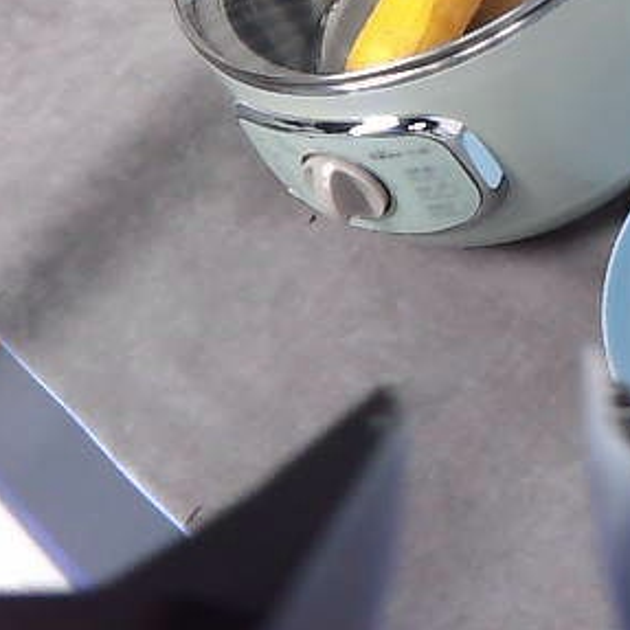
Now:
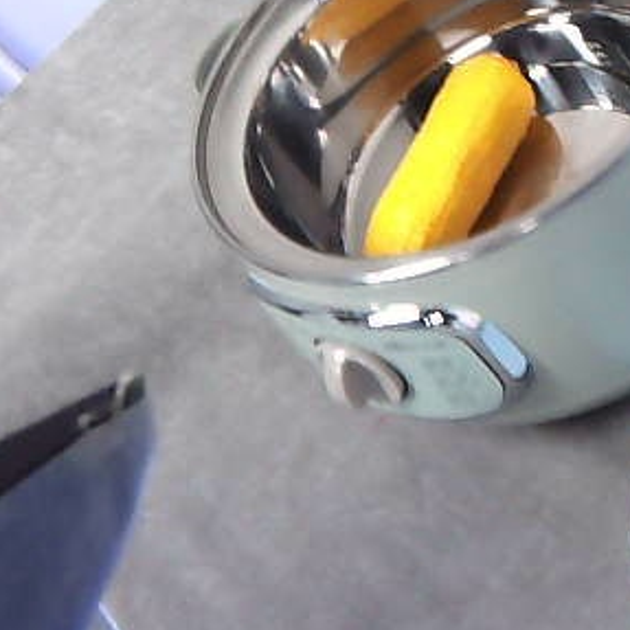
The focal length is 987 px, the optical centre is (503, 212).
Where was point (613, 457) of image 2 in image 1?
[575, 272]
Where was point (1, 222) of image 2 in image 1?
out of view
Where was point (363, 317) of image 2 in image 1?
[348, 127]
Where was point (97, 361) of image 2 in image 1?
[73, 222]
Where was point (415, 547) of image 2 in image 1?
[395, 361]
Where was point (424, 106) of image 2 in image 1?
out of view
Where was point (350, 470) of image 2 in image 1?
[329, 301]
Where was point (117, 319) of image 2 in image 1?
[90, 183]
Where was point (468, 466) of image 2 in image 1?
[442, 290]
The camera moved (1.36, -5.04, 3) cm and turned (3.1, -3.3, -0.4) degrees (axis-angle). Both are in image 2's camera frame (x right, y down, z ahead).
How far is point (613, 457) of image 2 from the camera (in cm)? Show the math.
Same point in image 1: (575, 272)
Lens distortion: small
Without the rotation = (575, 272) rotated by (-3.1, 3.3, 0.4) degrees = (632, 327)
Parallax in y = 327 - 457 = -130 px
Pixels from centre = 327 - 212 = 115 px
Depth = (focal length * move down - pixels from centre * move ahead) / parallax = (987 * (-5.04) - 115 * 3) / (-130) = (-4974.48 - 345) / (-130) = -5319.48 / (-130) = 40.9 cm
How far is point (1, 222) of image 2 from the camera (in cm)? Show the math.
Same point in image 1: out of view, so can't triangulate
Estimated depth: about 70.5 cm
